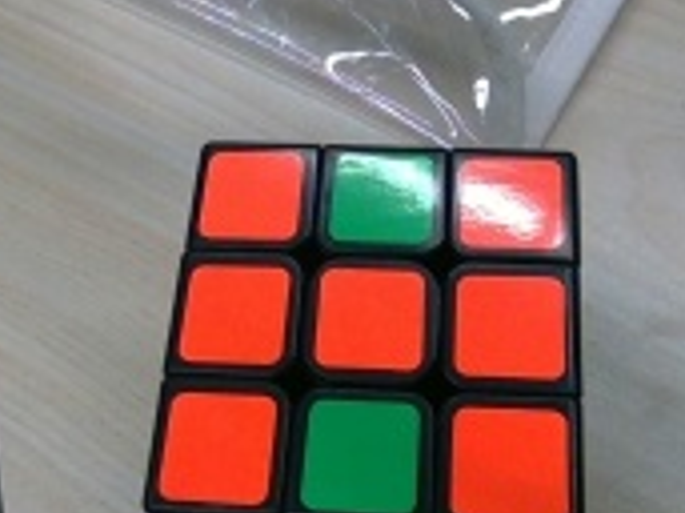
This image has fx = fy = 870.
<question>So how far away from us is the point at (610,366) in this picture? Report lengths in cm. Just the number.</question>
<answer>17.0</answer>
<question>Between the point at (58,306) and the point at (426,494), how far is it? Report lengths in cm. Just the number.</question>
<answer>10.8</answer>
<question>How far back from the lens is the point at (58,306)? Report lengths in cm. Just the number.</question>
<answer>18.6</answer>
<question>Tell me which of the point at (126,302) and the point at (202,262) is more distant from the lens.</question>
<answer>point at (126,302)</answer>
